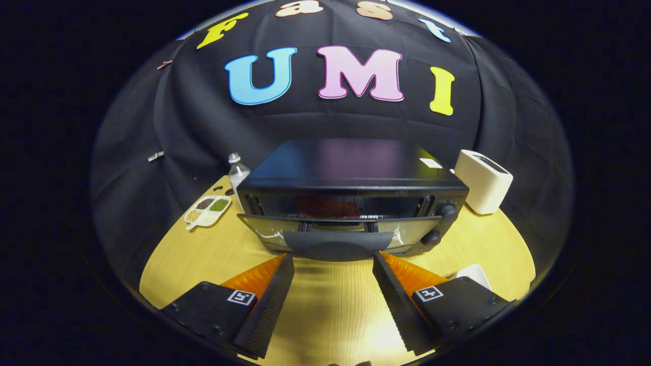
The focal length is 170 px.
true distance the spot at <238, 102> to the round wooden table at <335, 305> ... 83 cm
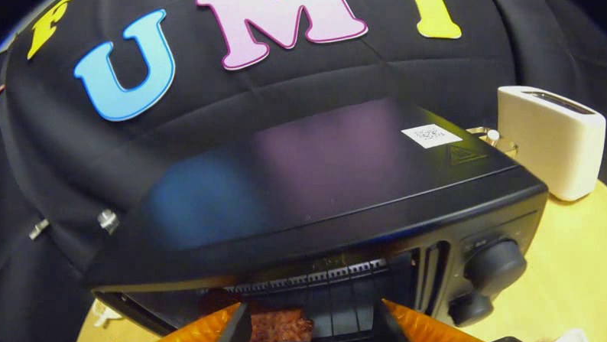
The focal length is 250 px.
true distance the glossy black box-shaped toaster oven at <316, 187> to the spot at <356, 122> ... 11 cm
